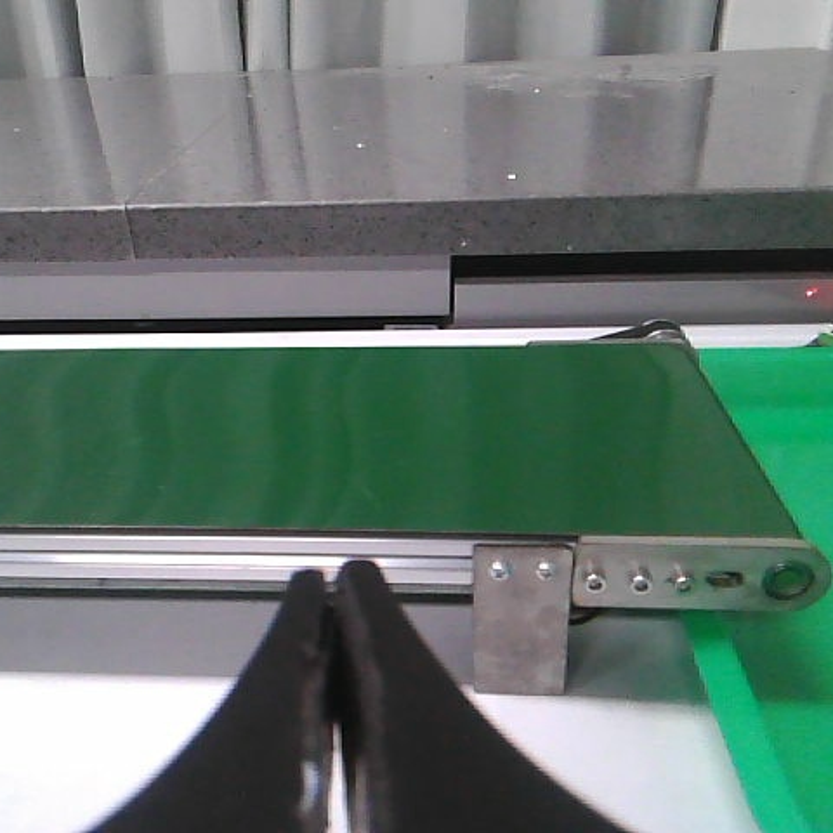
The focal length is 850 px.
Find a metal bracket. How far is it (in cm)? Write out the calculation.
Position in the image: (523, 616)
Endpoints: (472, 620), (568, 620)
Span in the image = 568 - 472 = 96 px
Real span: about 3.3 cm
Distance = focal length * real span / span in the image = 850 * 3.3 / 96 = 29.2 cm
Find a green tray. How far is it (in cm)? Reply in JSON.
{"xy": [819, 521], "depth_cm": 40.1}
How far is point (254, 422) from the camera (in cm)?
37.2
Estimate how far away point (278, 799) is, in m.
0.065
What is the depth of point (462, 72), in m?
1.043
